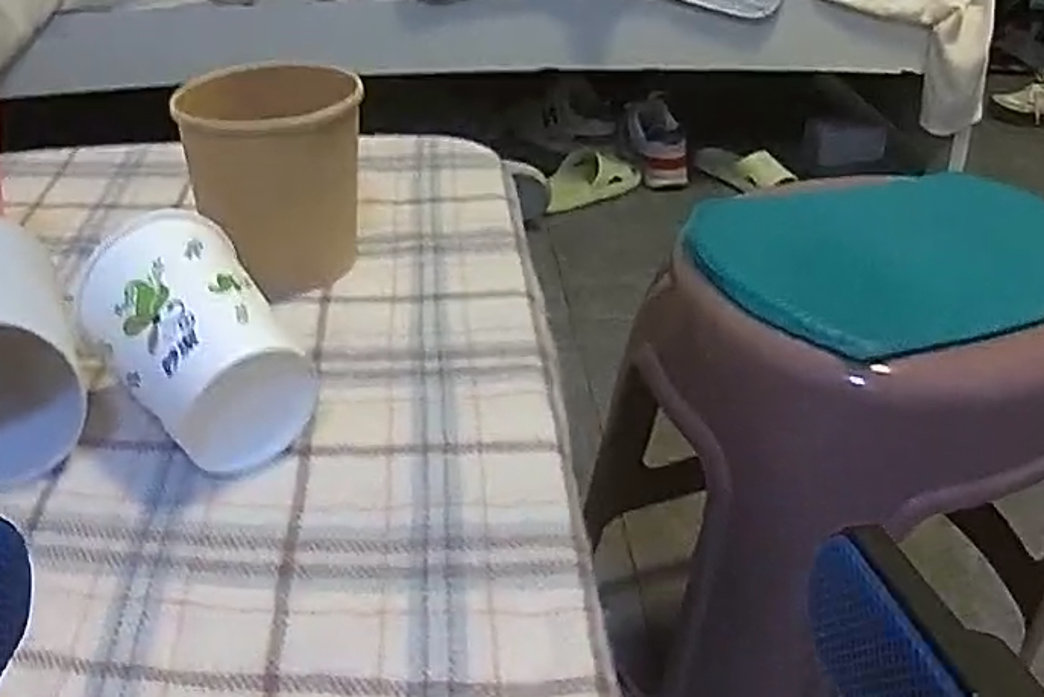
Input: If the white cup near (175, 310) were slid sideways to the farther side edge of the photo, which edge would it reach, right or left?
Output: Right
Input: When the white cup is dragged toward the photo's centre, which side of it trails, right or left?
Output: Left
